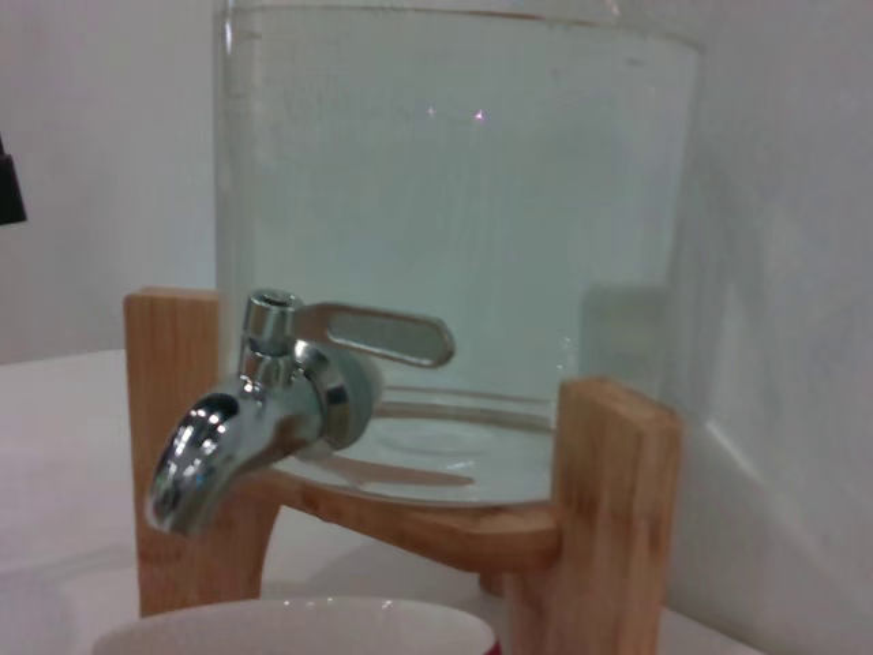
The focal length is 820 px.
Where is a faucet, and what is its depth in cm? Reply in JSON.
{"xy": [304, 388], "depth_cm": 21.6}
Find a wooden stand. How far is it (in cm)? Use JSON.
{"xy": [577, 562], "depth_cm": 22.6}
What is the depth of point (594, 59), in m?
0.22
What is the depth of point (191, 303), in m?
0.29
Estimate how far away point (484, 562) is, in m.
0.23
